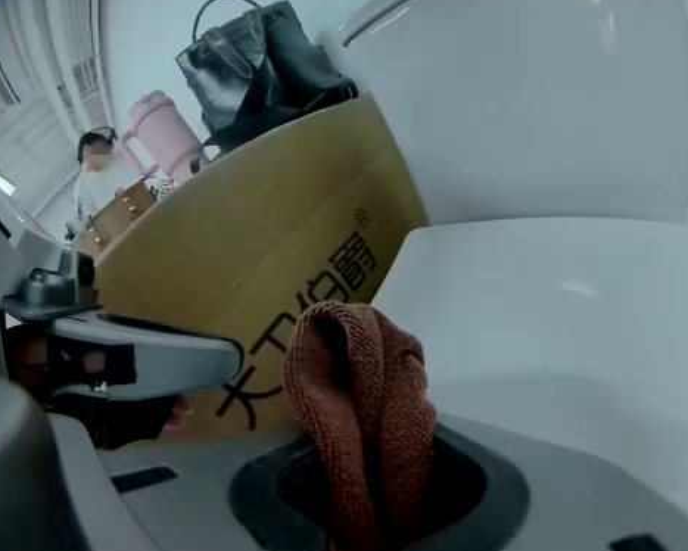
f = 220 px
In terms of depth, which comes first from the camera: the white toilet seen at 563,310 or the crumpled brown cloth seen at 355,398?
Answer: crumpled brown cloth
how far away is the point at 181,245 from the camera in this shot
Give it in inches. No need to be exact. Number only.
Answer: 9
How far into the scene is the point at 386,100, counting from the camera? Give it in inches. No need to be exact. Number only.
Answer: 9
Estimate the true distance between the crumpled brown cloth seen at 355,398 and the white toilet seen at 563,310. Give it in inches. No need to be exact. Number only.
Answer: 7
The point at 470,419 vs the point at 401,304, which is nearer the lens?
Answer: point at 470,419
How much farther off is the point at 320,149 than the point at 538,187? Give it in inches. No need to be exact. Number only.
Answer: 6
Measure the point at 320,149 to the point at 181,245, straight line. Give it in inches. No need to be exact. Number only.
Answer: 9
Determine whether the point at 304,410 is positioned at a distance of less than 5.2 in from the camera. Return a boolean.
Answer: True
